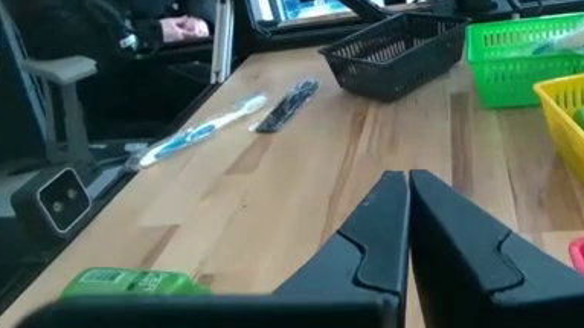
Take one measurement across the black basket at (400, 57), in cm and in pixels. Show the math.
Real span ≈ 17.5 cm
Opposite edges: (339, 84), (466, 20)
Span in the image = √((466 − 339)² + (84 − 20)²) = 142 px
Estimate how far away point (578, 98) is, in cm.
41.1
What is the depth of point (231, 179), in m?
0.47
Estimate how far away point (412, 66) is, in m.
0.56
